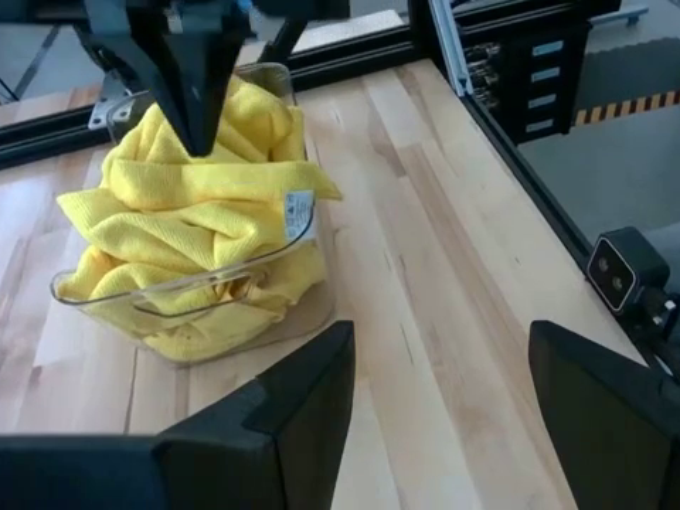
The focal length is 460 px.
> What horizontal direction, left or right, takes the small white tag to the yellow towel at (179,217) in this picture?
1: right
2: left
2
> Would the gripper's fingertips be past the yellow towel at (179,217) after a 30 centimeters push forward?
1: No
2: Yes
2
